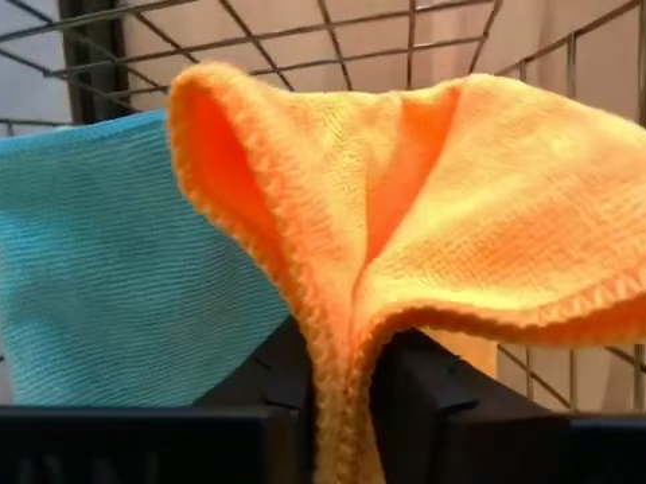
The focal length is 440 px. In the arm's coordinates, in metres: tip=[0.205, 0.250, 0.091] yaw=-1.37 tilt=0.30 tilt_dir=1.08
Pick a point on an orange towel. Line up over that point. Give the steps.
Orange towel: pixel (333, 356)
Spot straight below the gripper: (344, 321)
Offset right in the image ≈ 0.003 m
Offset up in the image ≈ 0.005 m, ignoring height (the point only appears below the landing spot because of the viewpoint)
Image right, in the arm's axes = (cos(yaw), sin(yaw)) = (cos(-1.37), sin(-1.37)) = (0.199, -0.980)
Image up, in the arm's axes = (-sin(yaw), cos(yaw)) = (0.980, 0.199)
Move = offset right * image right + offset up * image up = 0.003 * (0.199, -0.980) + 0.005 * (0.980, 0.199) = (0.005, -0.002) m
Target = tip + move = (0.205, 0.250) + (0.005, -0.002) = (0.210, 0.248) m
Distance to move = sqrt(0.005^2 + (-0.002)^2) = 0.005 m
Lined up before moving (within 0.02 m)? 0.005 < 0.02, so yes
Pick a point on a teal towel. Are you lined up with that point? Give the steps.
Teal towel: pixel (112, 269)
Spot straight below the gripper: (344, 321)
Offset right in the image ≈ -0.079 m
Offset up in the image ≈ 0.007 m
Image right, in the arm's axes = (cos(yaw), sin(yaw)) = (cos(-1.37), sin(-1.37)) = (0.199, -0.980)
Image up, in the arm's axes = (-sin(yaw), cos(yaw)) = (0.980, 0.199)
Move = offset right * image right + offset up * image up = -0.079 * (0.199, -0.980) + 0.007 * (0.980, 0.199) = (-0.009, 0.079) m
Target = tip + move = (0.205, 0.250) + (-0.009, 0.079) = (0.196, 0.329) m
Distance to move = sqrt((-0.009)^2 + 0.079^2) = 0.080 m
Lined up (within 0.02 m)? 0.080 >= 0.02, so no
